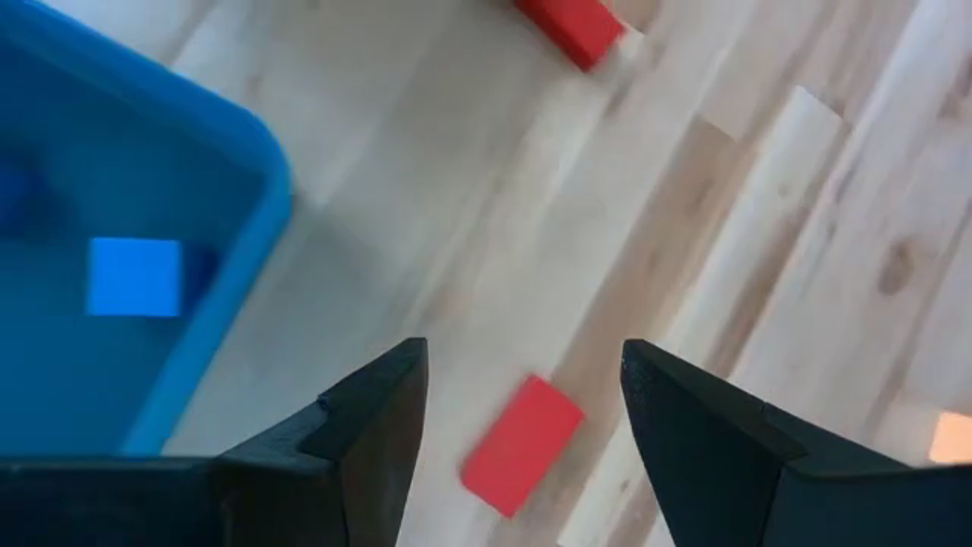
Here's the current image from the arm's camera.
In terms of the image's left and right, which way does the red block at (518, 450) go to reach the blue cube at (146, 272)?
=> Left.
Considering only width, is the red block at (518, 450) too wide to pass between fingers opened to 0.047 metres? Yes or no?
=> No.
Taking the blue bin at (154, 161) as the reference point, is the red block at (518, 450) to the right or to the left in the picture?
=> Right.
Moving the blue bin at (154, 161) toward the blue cube at (146, 272): up or down, as seen in the picture?
=> Down.
with the blue bin at (154, 161) as reference, is the red block at (518, 450) up or down in the image
=> Down.
